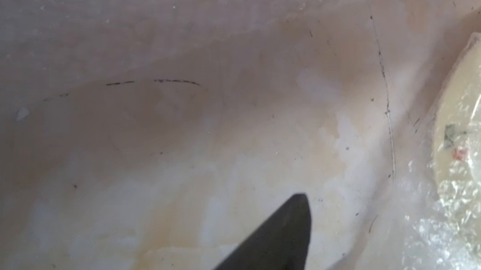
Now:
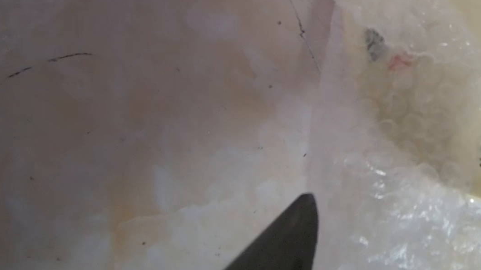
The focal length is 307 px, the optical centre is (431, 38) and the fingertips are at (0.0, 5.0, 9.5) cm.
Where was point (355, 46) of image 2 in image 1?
[438, 133]
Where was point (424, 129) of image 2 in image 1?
[465, 210]
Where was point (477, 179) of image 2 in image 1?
out of view
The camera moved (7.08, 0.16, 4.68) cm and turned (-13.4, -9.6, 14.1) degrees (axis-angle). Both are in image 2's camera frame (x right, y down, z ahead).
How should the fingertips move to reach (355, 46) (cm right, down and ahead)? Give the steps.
Same point in image 1: (438, 133)
Lens distortion: small
With the camera's turn undone = (438, 133) rotated by (13.4, 9.6, -14.1) degrees = (502, 49)
Parallax in x = 502 - 355 = 147 px
Pixels from centre = 502 - 431 = 71 px
Depth = (focal length * move right - pixels from centre * move ahead) / parallax = (307 * 7.08 - 71 * 4.68) / 147 = (2173.56 - 332.28) / 147 = 1841.28 / 147 = 12.5 cm
Right of the camera = (x - centre x) * depth / focal length = (355 - 431) * 12.5 / 307 = -3.1 cm
Down from the camera = (y - centre y) * depth / focal length = (46 - 38) * 12.5 / 307 = 0.3 cm
Offset = (right, down, depth) - fingertips = (-3.1, 0.3, 12.5) - (0.0, 5.0, 9.5) = (-3.1, -4.7, 3.0) cm
If I closed now, would that point be between the fingertips? no
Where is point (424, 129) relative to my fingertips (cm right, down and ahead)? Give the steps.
Same point in image 1: (465, 210)
Lens distortion: small
With the camera's turn undone = (465, 210) rotated by (13.4, 9.6, -14.1) degrees = (544, 112)
Parallax in x = 544 - 424 = 120 px
Pixels from centre = 544 - 431 = 113 px
Depth = (focal length * move right - pixels from centre * move ahead) / parallax = (307 * 7.08 - 113 * 4.68) / 120 = (2173.56 - 528.84) / 120 = 1644.72 / 120 = 13.7 cm
Right of the camera: about -0.3 cm
Down from the camera: about 3.8 cm
Offset = (right, down, depth) - fingertips = (-0.3, 3.8, 13.7) - (0.0, 5.0, 9.5) = (-0.3, -1.2, 4.2) cm
If I closed now, would that point be between the fingertips? no
